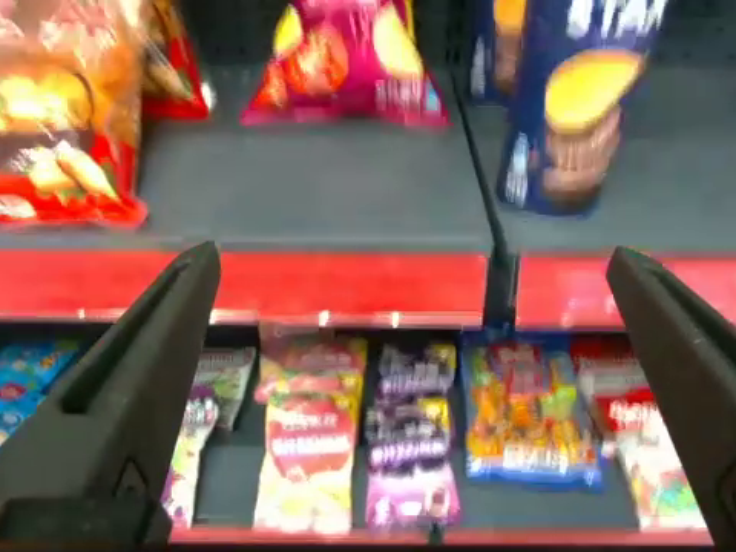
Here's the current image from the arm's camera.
In camera coordinates, the spot at pixel 146,190 has a depth of 33.8 centimeters.
In camera coordinates, the spot at pixel 261,529 has a depth of 57.1 centimeters.
In this image, the depth of the spot at pixel 103,112 is roughly 32.1 centimeters.
Along the camera's viewing axis, the spot at pixel 59,144 is 30.1 centimeters out.
Given the spot at pixel 439,34 and the spot at pixel 578,284, the farther one from the lens is the spot at pixel 439,34.
The spot at pixel 312,394 has a depth from the camera of 65.8 centimeters.
